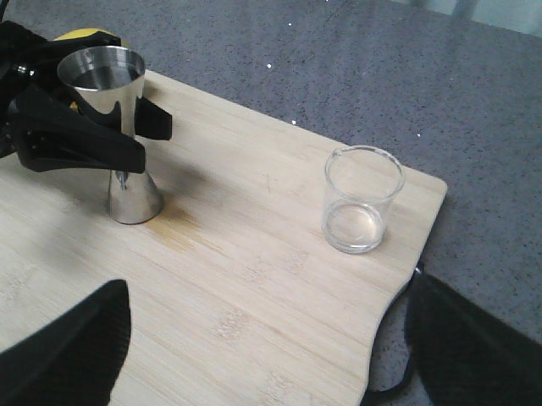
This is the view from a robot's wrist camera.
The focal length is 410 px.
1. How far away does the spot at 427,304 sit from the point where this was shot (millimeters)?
Close to 104 millimeters.
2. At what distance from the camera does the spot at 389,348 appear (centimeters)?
Close to 26.2 centimeters.
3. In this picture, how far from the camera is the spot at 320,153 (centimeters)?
Roughly 35.4 centimeters.
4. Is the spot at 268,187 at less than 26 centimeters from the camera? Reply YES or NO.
NO
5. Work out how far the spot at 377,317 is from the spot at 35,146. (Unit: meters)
Straight line: 0.232 meters.
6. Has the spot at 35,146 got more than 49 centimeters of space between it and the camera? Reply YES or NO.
NO
